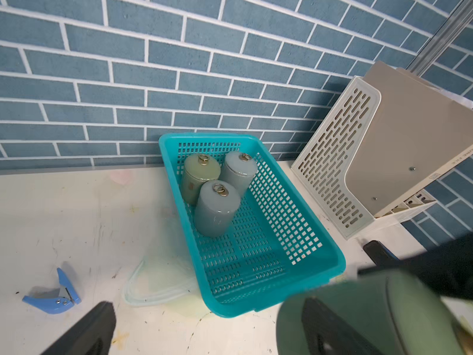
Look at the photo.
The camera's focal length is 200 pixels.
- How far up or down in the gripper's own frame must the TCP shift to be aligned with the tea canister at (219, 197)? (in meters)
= 0.094 down
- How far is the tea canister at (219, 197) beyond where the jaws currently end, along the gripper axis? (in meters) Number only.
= 0.265
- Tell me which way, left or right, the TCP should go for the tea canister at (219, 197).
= right
